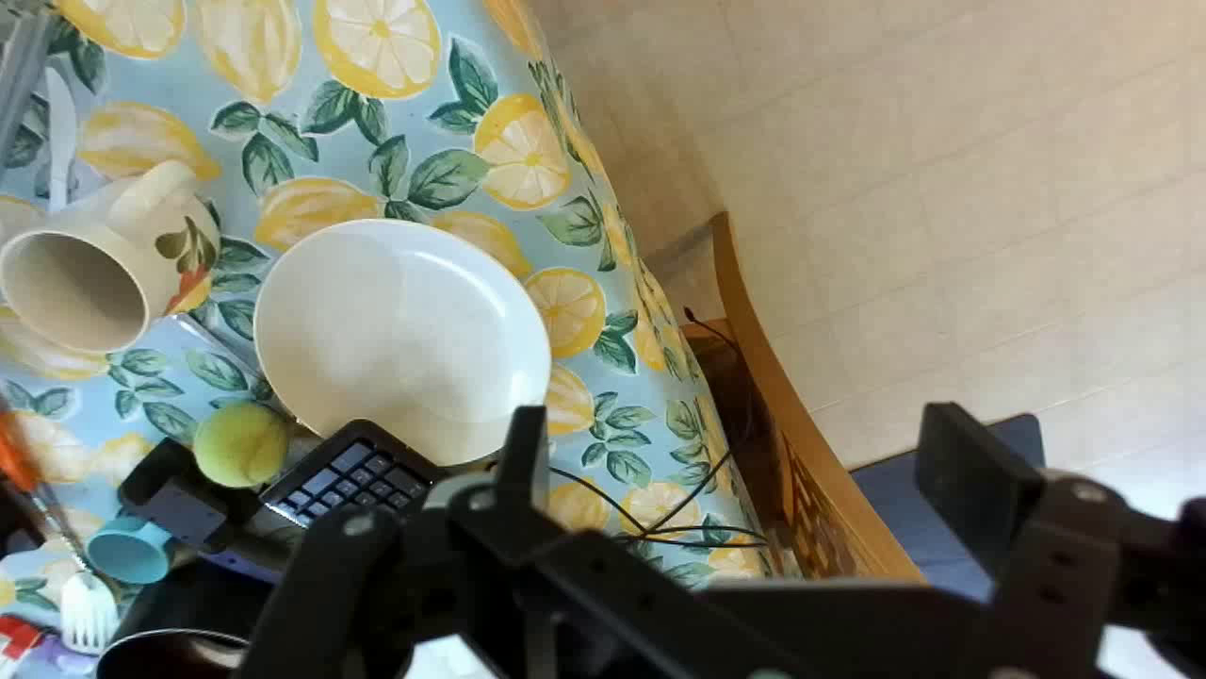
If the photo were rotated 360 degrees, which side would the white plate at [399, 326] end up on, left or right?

left

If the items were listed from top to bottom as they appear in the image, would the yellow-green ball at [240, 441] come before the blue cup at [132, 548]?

yes

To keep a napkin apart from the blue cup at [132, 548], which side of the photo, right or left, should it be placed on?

right

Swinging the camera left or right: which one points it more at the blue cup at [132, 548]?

left

